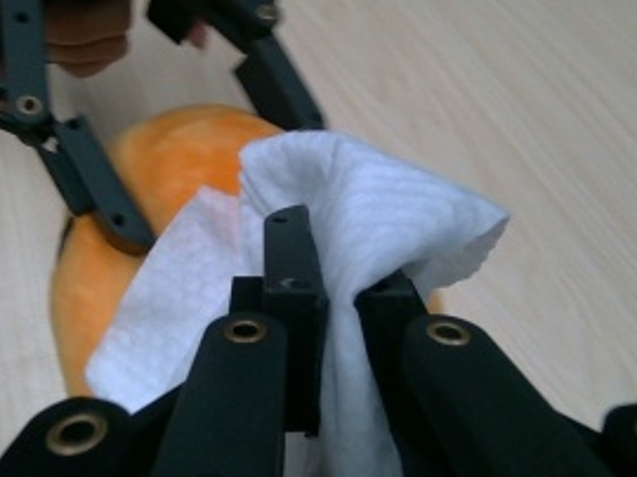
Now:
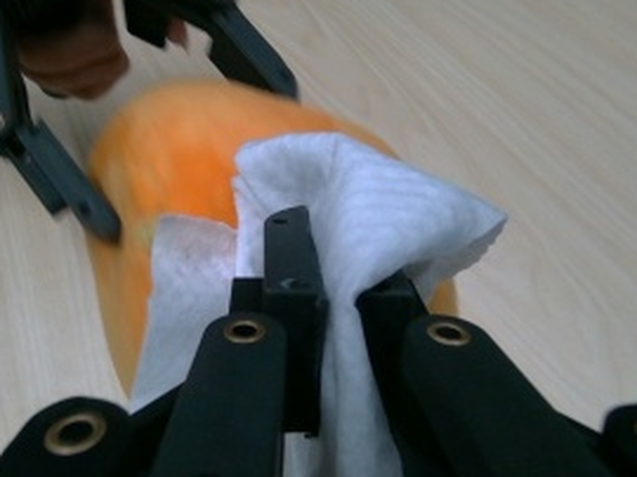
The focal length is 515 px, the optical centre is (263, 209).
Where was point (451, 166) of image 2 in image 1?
[460, 161]
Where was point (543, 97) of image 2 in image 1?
[553, 103]
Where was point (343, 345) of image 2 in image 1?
moved
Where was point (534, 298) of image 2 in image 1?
[526, 300]
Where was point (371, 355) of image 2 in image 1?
on the gripper
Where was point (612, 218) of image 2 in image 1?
[604, 231]
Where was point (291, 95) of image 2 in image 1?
moved
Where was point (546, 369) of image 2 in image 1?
[530, 369]
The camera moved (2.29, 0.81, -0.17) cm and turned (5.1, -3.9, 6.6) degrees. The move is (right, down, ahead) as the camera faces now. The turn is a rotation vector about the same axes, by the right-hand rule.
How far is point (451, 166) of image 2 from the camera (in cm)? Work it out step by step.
Match in image 1: (460, 161)
Lens distortion: small
With the camera's turn undone = (460, 161) rotated by (-5.1, 3.9, -6.6) degrees = (495, 181)
Shift in x = 495 - 451 = 44 px
Pixels from centre = 495 - 263 = 232 px
Depth = (focal length * move right - pixels from centre * move ahead) / shift = (515 * 2.29 - 232 * (-0.17)) / 44 = (1179.35 - (-39.44)) / 44 = 1218.79 / 44 = 27.7 cm
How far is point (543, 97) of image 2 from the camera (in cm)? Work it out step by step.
Match in image 1: (553, 103)
Lens distortion: small
With the camera's turn undone = (553, 103) rotated by (-5.1, 3.9, -6.6) degrees = (583, 111)
Shift in x = 583 - 543 = 40 px
Pixels from centre = 583 - 263 = 320 px
Depth = (focal length * move right - pixels from centre * move ahead) / shift = (515 * 2.29 - 320 * (-0.17)) / 40 = (1179.35 - (-54.4)) / 40 = 1233.75 / 40 = 30.8 cm
